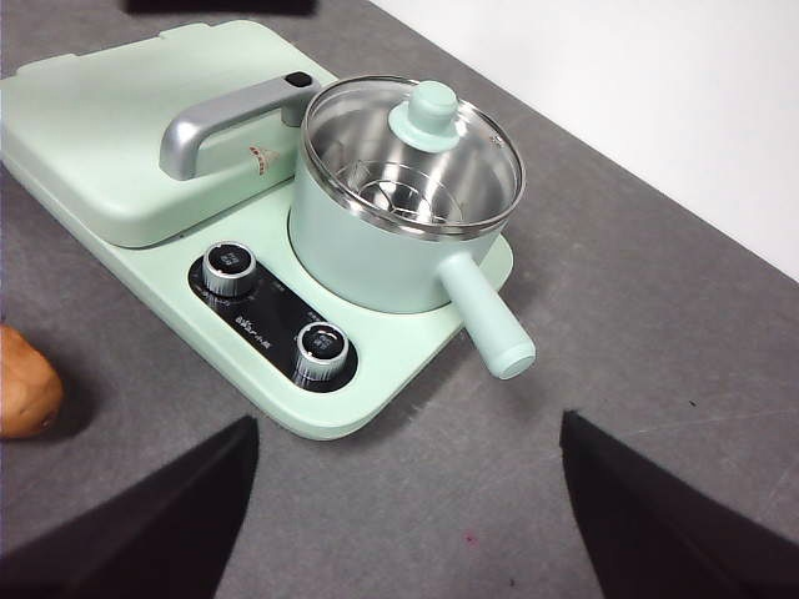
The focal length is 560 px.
- From the camera's view, to sweep the potato away from the gripper, do you sweep to the right?
= no
- If the photo were cut vertically halfway between the potato and the lid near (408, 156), would the lid be on the left or right piece?
= right
- Trimming the picture strip by strip from its top, does the lid survive longer than the potato?
= no
